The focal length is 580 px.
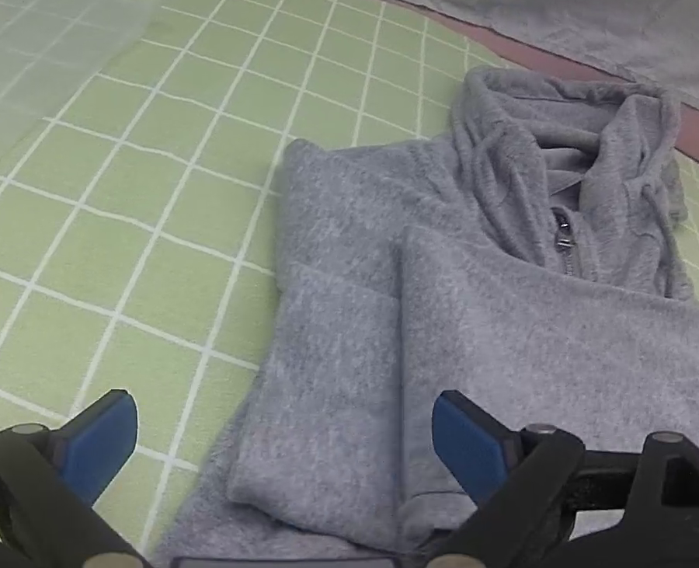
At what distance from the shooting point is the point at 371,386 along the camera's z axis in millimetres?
201

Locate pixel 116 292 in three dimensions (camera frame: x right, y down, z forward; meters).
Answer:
(-0.092, 0.004, 0.217)

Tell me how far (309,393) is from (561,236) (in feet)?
0.635

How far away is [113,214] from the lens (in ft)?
0.778

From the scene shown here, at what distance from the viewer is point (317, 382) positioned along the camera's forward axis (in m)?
0.195

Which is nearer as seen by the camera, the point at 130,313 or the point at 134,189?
the point at 130,313

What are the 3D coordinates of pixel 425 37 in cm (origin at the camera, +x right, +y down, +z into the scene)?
(6.5, -19.7, 43.6)

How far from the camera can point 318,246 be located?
0.763 ft

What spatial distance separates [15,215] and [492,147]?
25.7 centimetres

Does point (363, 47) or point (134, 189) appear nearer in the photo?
point (134, 189)

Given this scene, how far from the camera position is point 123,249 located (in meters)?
0.229

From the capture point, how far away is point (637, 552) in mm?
62

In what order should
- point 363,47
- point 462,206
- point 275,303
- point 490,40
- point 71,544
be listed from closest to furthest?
point 71,544 → point 275,303 → point 462,206 → point 363,47 → point 490,40

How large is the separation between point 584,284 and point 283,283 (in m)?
0.151

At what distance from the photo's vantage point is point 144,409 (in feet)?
0.639

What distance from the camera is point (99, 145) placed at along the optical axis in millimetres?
256

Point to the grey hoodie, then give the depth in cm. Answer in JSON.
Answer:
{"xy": [503, 320], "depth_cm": 23.8}

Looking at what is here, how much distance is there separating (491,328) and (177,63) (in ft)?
0.756
